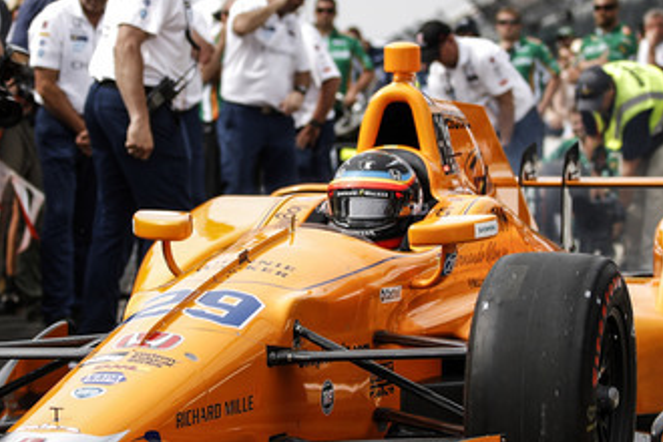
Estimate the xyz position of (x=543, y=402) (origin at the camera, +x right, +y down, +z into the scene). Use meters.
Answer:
(0.52, 0.45, 4.24)

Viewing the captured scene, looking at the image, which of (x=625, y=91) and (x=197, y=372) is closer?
(x=197, y=372)

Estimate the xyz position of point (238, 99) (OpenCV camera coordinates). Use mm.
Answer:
(-541, -703, 9814)

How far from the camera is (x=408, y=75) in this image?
22.0ft

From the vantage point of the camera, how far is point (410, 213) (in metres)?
5.45

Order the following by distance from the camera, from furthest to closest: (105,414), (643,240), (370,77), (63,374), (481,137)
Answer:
(370,77) > (643,240) > (481,137) > (63,374) > (105,414)

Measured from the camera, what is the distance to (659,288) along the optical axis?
589 cm

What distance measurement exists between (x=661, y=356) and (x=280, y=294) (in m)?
1.55

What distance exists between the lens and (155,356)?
4297 mm

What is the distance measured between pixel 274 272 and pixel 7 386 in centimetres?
86

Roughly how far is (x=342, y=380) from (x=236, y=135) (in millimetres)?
5163

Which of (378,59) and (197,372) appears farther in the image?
(378,59)

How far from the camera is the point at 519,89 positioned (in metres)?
11.7

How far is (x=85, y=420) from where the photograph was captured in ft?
13.3

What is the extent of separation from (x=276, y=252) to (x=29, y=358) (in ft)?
2.55

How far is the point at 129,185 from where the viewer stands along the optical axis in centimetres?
760

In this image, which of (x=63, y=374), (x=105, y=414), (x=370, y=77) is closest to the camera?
(x=105, y=414)

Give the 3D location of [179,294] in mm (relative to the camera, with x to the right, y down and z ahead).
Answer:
(-418, 201, 4685)

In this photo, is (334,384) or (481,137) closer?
(334,384)

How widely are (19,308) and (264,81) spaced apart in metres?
2.24

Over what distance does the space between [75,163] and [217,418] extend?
4.77 m

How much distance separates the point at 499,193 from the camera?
6.80m

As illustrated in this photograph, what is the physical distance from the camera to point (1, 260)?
1076cm
